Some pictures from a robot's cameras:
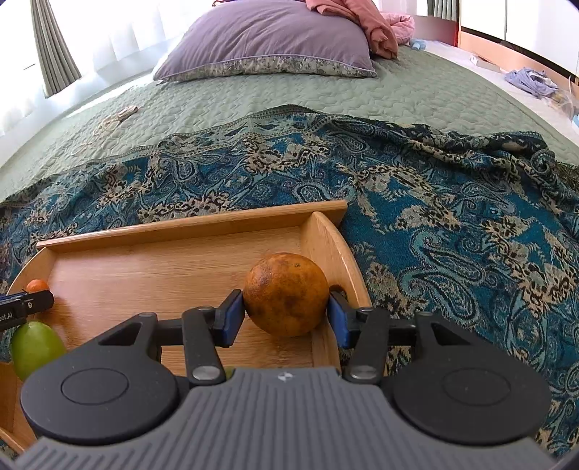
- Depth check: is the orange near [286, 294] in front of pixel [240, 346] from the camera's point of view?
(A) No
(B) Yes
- B
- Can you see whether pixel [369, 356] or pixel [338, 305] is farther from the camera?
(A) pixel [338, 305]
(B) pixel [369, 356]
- A
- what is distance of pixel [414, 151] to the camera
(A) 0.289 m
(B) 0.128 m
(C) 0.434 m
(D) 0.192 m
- A
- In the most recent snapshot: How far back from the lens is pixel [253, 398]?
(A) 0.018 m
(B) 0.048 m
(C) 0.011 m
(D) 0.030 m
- B
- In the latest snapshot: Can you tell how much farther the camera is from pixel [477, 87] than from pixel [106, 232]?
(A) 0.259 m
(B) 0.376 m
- A
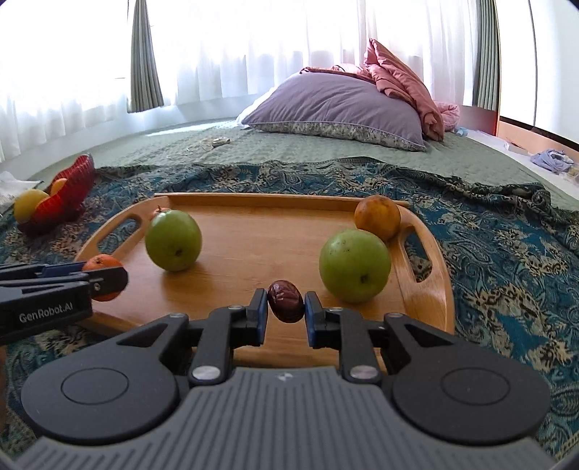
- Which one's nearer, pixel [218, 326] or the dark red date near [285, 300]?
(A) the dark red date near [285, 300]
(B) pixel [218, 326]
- B
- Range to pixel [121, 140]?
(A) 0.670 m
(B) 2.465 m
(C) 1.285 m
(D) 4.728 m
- C
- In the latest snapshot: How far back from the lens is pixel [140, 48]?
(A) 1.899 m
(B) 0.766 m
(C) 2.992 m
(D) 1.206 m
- D
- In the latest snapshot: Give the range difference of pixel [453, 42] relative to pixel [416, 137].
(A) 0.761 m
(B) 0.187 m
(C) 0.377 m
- C
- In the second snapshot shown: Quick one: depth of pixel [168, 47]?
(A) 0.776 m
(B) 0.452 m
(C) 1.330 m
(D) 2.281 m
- C
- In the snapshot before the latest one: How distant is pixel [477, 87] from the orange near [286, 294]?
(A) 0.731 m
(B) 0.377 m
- A
